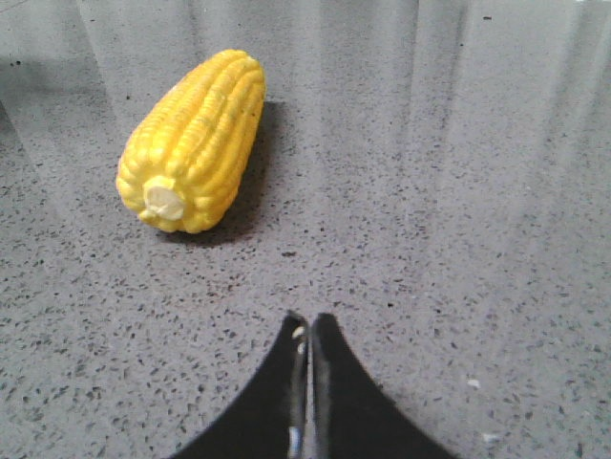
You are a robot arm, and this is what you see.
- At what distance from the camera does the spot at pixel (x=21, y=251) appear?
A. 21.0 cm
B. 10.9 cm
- A
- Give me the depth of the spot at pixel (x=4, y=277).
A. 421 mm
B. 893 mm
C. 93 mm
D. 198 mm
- D
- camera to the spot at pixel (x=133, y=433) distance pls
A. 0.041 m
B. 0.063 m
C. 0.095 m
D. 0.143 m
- D
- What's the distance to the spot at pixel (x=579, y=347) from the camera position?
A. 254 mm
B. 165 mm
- B
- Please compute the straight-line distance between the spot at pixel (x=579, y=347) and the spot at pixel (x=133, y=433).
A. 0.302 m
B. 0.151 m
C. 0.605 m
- B
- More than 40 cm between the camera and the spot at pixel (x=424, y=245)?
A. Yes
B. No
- B
